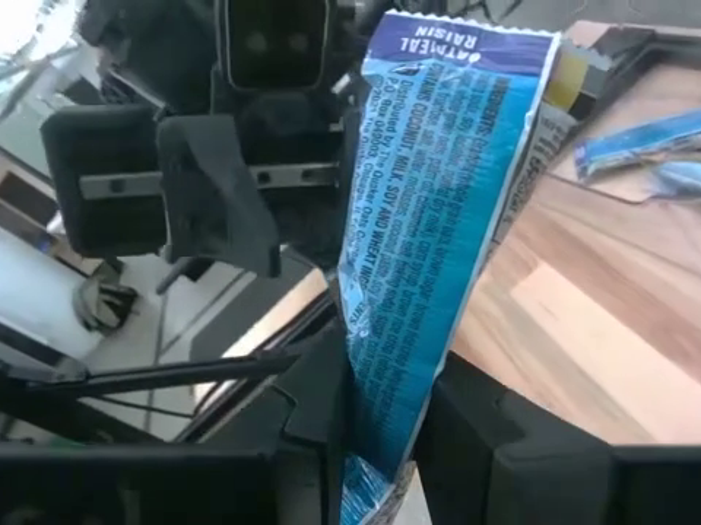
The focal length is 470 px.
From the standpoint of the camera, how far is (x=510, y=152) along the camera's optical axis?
72 millimetres

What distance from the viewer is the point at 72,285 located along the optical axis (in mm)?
3755

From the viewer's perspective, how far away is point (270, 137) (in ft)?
0.658

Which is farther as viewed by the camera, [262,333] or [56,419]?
[262,333]

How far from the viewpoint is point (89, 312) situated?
3714 millimetres

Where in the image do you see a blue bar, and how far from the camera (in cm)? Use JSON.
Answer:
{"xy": [435, 219], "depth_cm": 7.8}

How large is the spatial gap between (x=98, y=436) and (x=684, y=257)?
0.602 metres

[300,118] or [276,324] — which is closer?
[300,118]

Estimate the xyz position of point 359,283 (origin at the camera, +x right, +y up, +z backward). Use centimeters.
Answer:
(0.2, -0.4, -8.7)

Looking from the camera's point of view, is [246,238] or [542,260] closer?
[246,238]

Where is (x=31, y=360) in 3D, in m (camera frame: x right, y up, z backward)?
(-2.438, -0.753, -3.485)

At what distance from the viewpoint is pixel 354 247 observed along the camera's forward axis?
87 mm

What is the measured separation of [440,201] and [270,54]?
0.481 ft

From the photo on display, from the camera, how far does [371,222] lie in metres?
0.084

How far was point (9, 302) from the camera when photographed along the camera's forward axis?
3.430 metres

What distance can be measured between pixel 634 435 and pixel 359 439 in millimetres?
298

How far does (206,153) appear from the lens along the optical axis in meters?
0.169

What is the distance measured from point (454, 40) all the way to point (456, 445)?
0.064m
